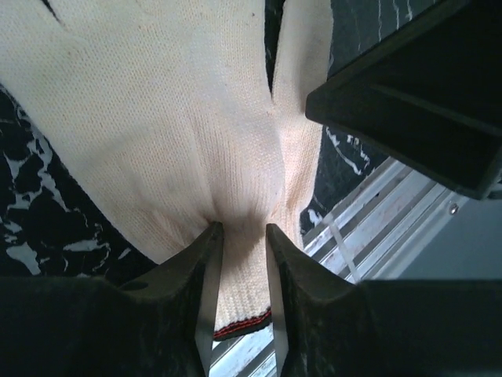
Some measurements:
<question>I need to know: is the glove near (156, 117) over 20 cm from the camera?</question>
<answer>no</answer>
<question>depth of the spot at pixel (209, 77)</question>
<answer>about 12.8 cm</answer>
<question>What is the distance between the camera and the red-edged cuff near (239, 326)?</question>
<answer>about 15.7 cm</answer>
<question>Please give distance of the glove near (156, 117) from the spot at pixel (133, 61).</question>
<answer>about 2.2 cm</answer>
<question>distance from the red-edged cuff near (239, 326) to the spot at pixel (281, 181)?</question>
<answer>about 7.7 cm</answer>
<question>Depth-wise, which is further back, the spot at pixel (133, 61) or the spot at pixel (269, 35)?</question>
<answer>the spot at pixel (269, 35)</answer>
